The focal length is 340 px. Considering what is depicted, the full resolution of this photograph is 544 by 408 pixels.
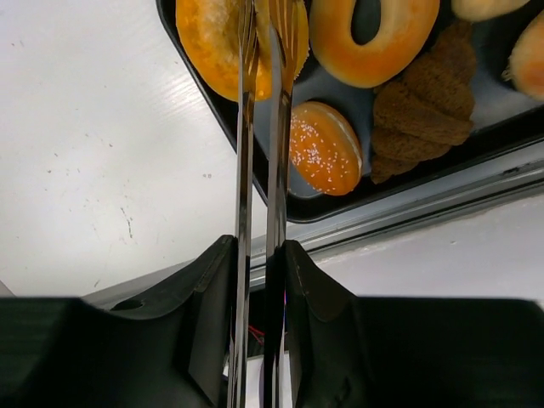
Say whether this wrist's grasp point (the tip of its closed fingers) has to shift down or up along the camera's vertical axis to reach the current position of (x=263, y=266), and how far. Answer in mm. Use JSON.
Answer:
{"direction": "down", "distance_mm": 49}

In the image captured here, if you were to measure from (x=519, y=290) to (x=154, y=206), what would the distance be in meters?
0.382

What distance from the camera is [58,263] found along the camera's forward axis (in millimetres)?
443

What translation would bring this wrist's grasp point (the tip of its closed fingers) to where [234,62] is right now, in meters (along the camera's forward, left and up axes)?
(0.013, 0.012, 0.087)

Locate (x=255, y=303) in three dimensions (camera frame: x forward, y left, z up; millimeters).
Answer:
(400, 20, -115)

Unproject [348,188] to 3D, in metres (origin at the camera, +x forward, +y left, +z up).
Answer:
(0.277, -0.063, 0.016)

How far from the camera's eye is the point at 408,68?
0.236 meters

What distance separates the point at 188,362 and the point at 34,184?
413 millimetres

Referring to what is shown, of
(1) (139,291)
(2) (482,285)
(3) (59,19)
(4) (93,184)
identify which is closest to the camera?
(3) (59,19)

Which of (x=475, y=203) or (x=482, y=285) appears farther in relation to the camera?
(x=482, y=285)

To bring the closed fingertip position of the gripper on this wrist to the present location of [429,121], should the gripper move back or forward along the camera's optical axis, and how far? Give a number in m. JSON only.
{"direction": "forward", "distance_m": 0.074}

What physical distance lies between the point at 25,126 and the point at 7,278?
258mm

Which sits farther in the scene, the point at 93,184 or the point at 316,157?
the point at 93,184

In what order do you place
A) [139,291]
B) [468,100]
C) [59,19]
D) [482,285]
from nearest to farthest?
[468,100], [59,19], [482,285], [139,291]

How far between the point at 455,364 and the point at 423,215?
0.311 m

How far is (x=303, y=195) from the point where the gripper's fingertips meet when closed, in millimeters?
180

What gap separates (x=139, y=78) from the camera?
0.997 ft

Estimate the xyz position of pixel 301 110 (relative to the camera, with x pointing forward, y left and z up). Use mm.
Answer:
(260, -23, 75)

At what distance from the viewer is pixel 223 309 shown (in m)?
0.118

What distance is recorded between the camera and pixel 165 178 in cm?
34.8

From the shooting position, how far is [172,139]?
12.83 inches

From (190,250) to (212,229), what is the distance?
0.043m

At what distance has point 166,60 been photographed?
29.2 cm

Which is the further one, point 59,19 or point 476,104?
point 59,19

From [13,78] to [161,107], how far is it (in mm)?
158

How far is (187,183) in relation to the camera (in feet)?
1.133

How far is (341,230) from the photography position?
336 millimetres
